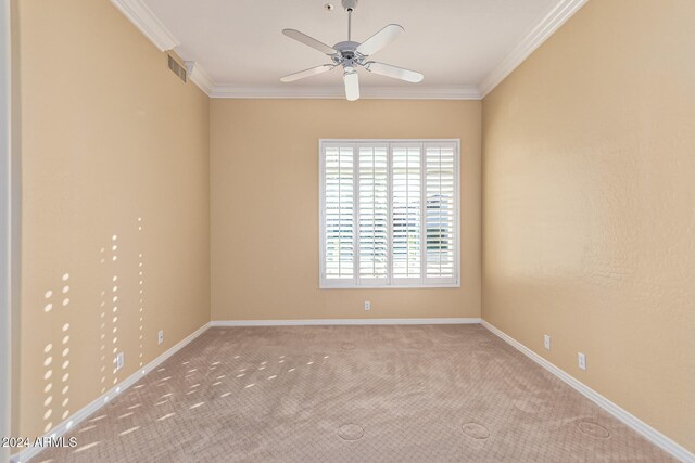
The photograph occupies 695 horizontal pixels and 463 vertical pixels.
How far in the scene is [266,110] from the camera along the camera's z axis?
4.59 metres

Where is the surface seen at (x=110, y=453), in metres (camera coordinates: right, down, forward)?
(-1.28, 1.20, 2.02)

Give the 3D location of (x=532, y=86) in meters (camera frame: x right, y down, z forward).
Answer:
(1.70, -1.33, 3.41)

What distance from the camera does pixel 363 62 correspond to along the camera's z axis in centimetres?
281

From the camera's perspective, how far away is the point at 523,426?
2283 millimetres

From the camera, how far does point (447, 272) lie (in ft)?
15.3

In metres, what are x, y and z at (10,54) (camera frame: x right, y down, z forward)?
(-1.66, -0.87, 1.84)

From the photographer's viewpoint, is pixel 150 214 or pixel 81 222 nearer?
pixel 81 222

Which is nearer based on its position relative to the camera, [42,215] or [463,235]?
[42,215]

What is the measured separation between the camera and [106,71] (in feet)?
8.51

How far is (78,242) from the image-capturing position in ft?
7.60

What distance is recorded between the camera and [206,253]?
4504 millimetres

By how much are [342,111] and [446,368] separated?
3.17m

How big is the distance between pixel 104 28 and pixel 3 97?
41.9 inches

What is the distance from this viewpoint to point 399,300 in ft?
15.3

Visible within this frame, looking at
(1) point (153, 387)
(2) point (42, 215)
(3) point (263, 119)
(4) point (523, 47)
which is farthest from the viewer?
(3) point (263, 119)

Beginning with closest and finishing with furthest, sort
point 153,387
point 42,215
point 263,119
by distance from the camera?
point 42,215 < point 153,387 < point 263,119

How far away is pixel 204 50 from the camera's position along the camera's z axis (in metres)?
3.63

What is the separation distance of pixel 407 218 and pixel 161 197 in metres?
2.73

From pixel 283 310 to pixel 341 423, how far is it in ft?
7.97

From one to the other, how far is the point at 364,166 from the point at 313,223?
95 cm

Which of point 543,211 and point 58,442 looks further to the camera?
point 543,211

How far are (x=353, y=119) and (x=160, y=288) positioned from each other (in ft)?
9.51
